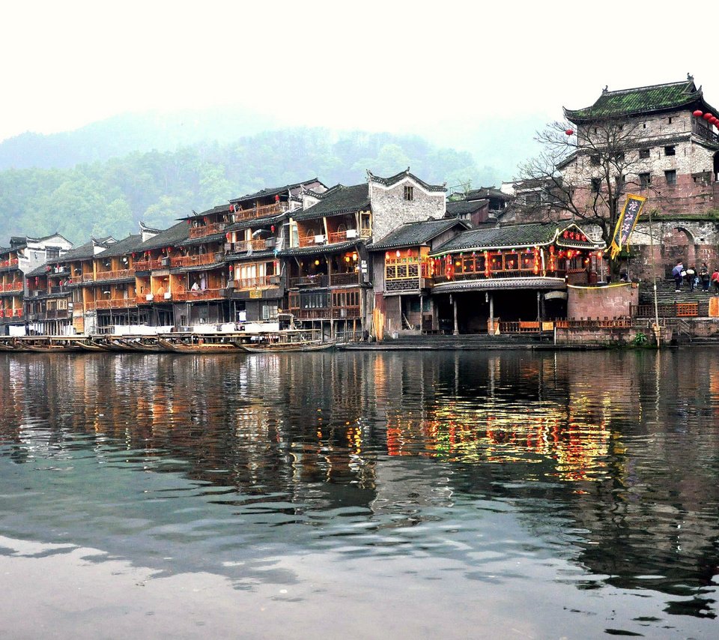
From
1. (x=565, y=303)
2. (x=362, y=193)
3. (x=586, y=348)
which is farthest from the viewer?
(x=362, y=193)

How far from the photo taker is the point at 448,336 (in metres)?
51.8

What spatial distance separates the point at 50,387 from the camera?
28.0 meters

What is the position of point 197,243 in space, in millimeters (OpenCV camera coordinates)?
(-15273, -7231, 73000)

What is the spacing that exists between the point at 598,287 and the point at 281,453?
38591 mm

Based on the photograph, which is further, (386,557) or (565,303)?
(565,303)

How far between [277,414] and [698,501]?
36.1ft

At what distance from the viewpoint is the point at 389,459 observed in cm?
1234

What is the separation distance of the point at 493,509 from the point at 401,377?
20414 millimetres

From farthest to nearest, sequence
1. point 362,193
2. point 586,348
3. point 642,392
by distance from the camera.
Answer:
point 362,193, point 586,348, point 642,392

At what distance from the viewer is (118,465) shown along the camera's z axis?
12.4m

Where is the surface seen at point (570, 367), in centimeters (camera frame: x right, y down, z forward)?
(861, 194, 3166)

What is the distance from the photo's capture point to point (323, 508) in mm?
9273

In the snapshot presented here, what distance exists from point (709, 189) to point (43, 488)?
2299 inches

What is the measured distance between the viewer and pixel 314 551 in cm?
762

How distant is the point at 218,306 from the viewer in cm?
7250

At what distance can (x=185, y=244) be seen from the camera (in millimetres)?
74250

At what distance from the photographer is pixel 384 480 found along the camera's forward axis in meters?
10.8

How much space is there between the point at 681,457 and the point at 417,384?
14.7 m

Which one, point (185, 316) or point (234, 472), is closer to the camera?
point (234, 472)

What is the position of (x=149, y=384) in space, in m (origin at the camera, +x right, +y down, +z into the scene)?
(-7.72, 2.38, 28.47)

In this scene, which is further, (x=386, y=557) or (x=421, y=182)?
(x=421, y=182)

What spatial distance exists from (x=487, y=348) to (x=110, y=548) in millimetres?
40738
